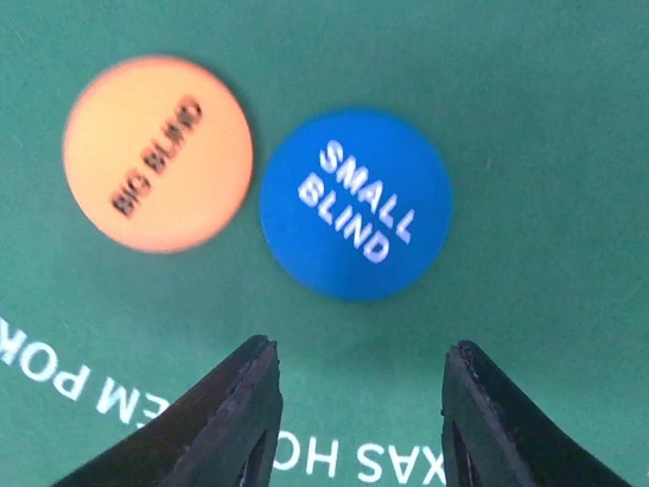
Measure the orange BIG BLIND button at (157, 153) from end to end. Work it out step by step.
Real span ≈ 5.1 cm
Edges: (157, 56), (157, 252)
Span in pixels = 252 − 56 = 196 px
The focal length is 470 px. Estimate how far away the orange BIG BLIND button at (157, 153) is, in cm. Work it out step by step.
Distance from the camera = focal length × real span ÷ span in pixels = 470 × 5.1 ÷ 196 = 12.2 cm
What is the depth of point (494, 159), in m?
0.12
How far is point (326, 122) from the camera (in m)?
0.12
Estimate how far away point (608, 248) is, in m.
0.12
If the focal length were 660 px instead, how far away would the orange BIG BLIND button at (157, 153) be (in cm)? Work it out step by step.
Distance from the camera = focal length × real span ÷ span in pixels = 660 × 5.1 ÷ 196 = 17.2 cm
